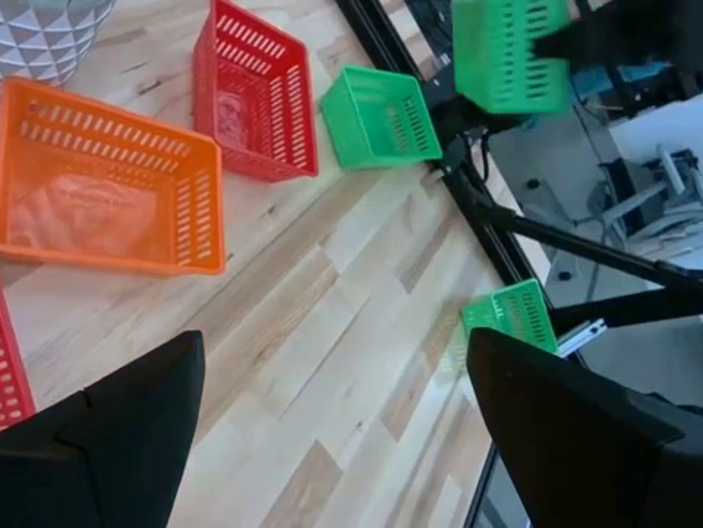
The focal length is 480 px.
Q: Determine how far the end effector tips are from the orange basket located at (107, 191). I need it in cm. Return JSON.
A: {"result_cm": 31.7}
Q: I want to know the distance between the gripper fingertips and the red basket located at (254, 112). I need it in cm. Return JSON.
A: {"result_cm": 44.4}
